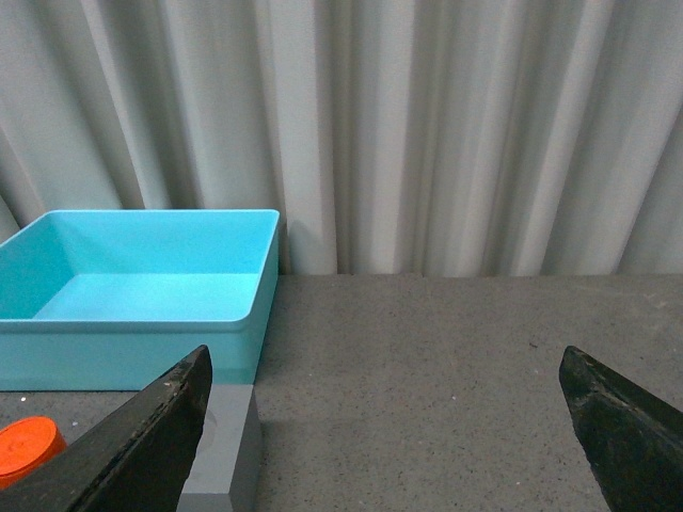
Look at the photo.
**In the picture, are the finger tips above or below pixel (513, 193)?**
below

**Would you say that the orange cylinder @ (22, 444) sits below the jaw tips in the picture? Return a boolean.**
true

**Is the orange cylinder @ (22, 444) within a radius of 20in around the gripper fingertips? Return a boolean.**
true

